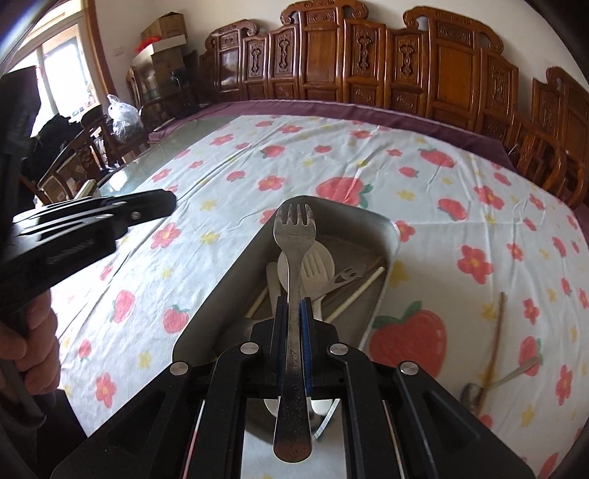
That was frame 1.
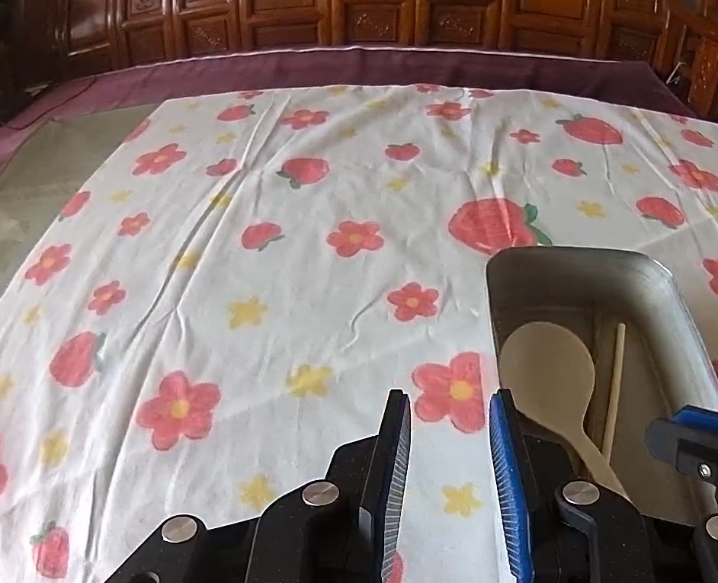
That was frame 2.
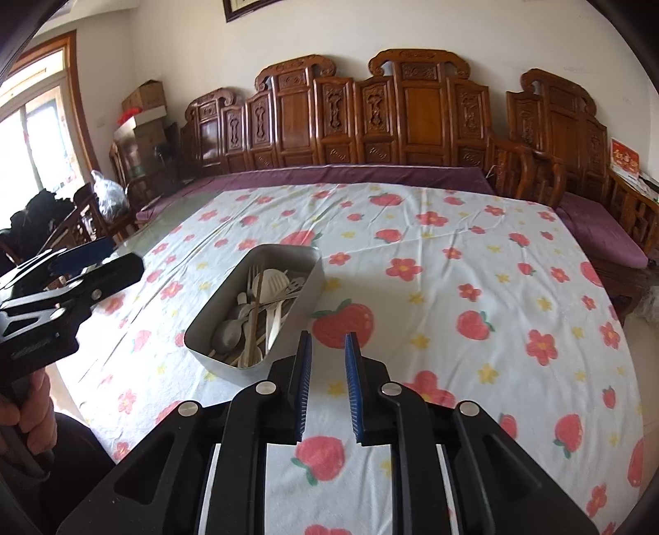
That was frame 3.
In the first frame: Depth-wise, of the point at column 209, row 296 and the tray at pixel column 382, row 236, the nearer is the point at column 209, row 296.
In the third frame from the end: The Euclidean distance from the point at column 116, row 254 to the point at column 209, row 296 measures 26.9 centimeters.
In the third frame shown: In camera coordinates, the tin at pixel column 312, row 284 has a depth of 33.0 centimeters.
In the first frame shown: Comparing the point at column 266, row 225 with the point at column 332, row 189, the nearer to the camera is the point at column 266, row 225.
